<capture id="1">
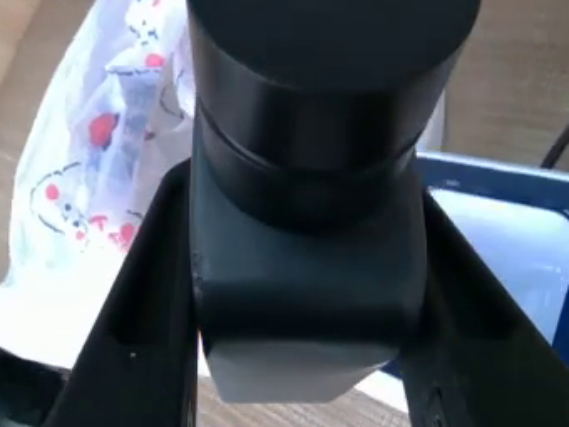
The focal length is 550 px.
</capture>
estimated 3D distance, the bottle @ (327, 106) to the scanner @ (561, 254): 16 cm
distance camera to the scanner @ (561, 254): 19 cm
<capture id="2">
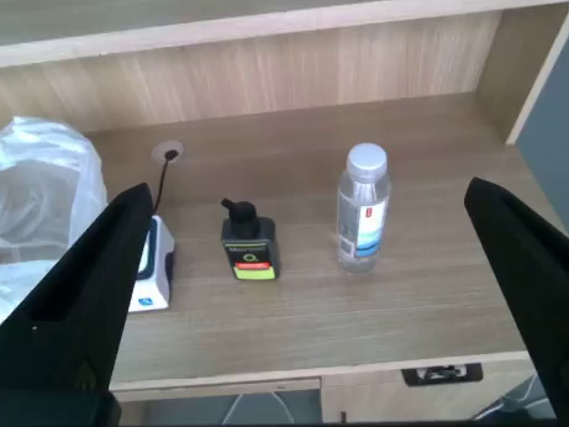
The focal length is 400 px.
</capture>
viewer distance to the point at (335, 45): 64 cm
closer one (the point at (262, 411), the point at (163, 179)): the point at (163, 179)
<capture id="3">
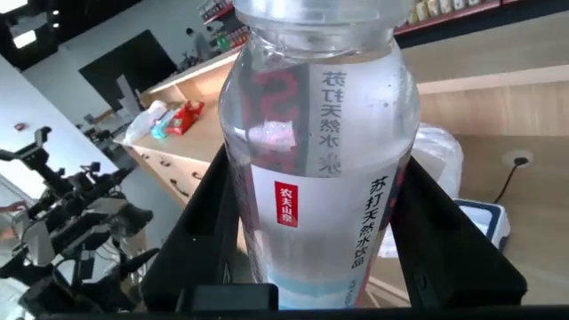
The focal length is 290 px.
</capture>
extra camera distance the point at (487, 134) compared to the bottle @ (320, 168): 63 cm
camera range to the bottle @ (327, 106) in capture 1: 5 cm
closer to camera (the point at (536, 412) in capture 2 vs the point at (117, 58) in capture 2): the point at (117, 58) in capture 2
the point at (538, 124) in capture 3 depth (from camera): 61 cm
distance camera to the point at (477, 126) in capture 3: 71 cm
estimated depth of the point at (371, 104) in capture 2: 73 cm
